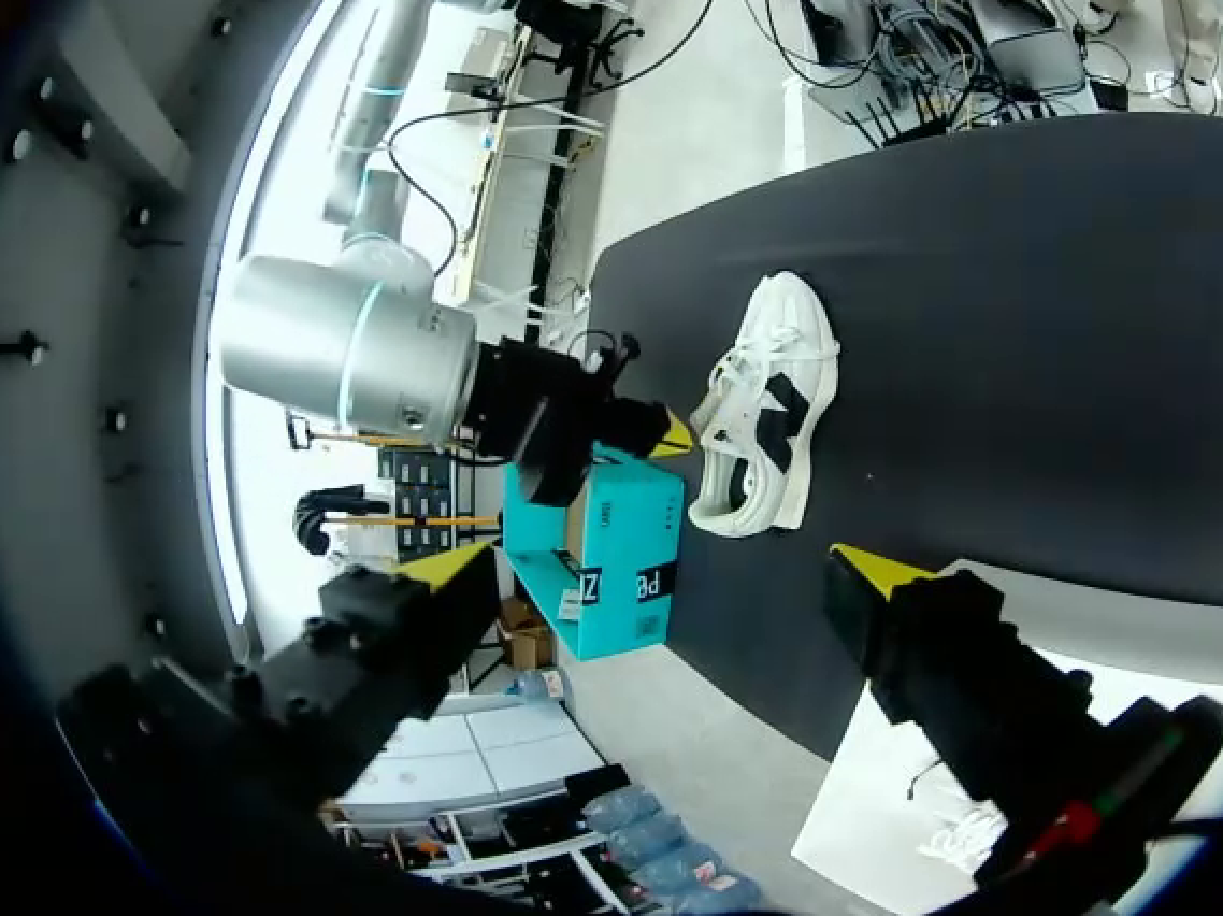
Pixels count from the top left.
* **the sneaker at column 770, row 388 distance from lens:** 0.44 metres.
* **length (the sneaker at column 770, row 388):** 0.28 metres.
